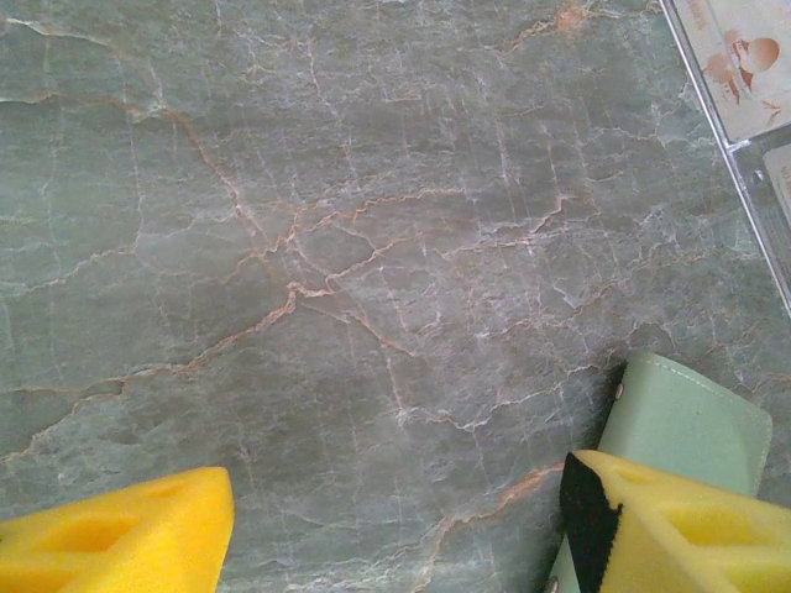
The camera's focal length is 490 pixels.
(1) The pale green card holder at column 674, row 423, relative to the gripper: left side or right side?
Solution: right
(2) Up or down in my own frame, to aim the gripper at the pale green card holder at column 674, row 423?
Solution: down
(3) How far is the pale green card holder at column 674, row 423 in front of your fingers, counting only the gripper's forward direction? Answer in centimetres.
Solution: around 6.8 centimetres
